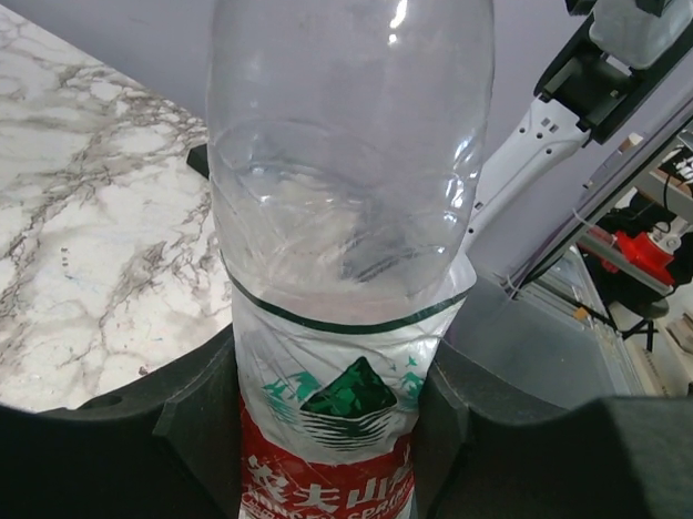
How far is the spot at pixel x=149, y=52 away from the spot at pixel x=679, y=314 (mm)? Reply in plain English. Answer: Straight-line distance, the spot at pixel x=149, y=52 to the spot at pixel x=679, y=314: 2535 millimetres.
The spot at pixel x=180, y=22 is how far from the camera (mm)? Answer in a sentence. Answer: In camera coordinates, the spot at pixel x=180, y=22 has a depth of 675 millimetres.
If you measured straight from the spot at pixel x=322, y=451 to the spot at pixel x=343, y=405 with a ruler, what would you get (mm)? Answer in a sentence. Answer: The distance from the spot at pixel x=322, y=451 to the spot at pixel x=343, y=405 is 15 millimetres.
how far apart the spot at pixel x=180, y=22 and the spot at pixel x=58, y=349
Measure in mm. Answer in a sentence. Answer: The spot at pixel x=180, y=22 and the spot at pixel x=58, y=349 are 542 millimetres apart.
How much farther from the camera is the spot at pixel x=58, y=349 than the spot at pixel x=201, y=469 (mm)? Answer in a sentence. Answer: Seen from the camera, the spot at pixel x=58, y=349 lies further off than the spot at pixel x=201, y=469 by about 281 millimetres.
